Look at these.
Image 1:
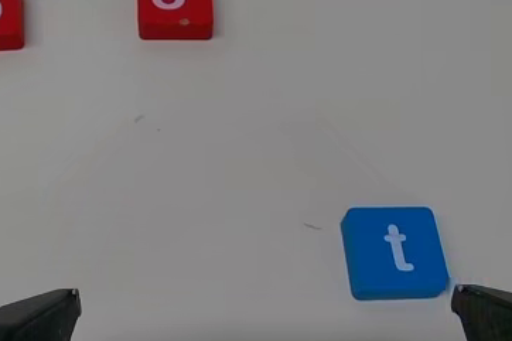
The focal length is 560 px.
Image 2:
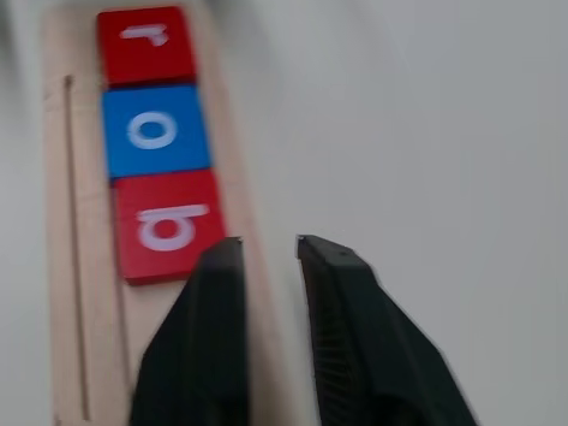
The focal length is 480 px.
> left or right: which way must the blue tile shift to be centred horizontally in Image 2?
right
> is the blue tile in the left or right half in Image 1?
right
